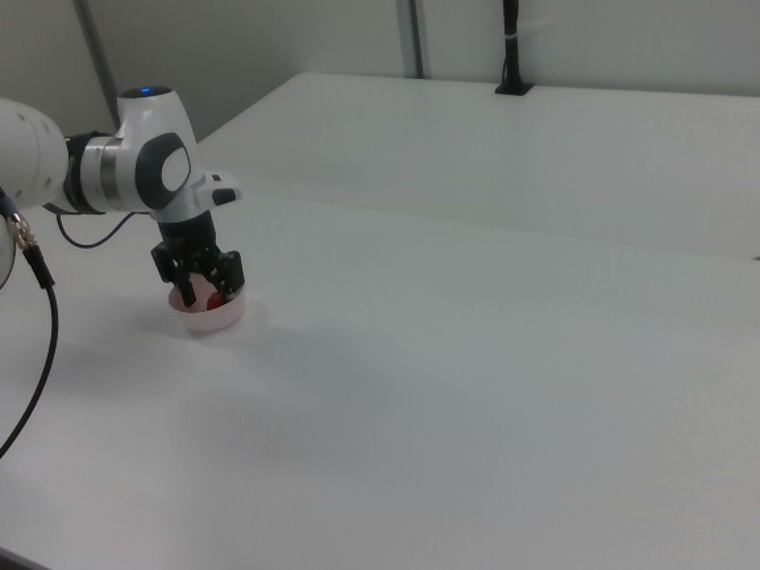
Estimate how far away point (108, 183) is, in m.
0.978
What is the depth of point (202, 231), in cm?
114.1
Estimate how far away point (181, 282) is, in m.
1.218
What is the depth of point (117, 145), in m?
0.987
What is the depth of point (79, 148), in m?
0.996
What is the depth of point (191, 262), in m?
1.185
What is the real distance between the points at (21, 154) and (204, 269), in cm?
46.1
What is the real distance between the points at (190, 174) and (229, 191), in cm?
6.2
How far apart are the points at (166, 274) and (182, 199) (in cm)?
17.4
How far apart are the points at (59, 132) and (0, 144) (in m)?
0.095
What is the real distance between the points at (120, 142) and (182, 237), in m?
0.186
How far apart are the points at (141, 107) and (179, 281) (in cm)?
30.3
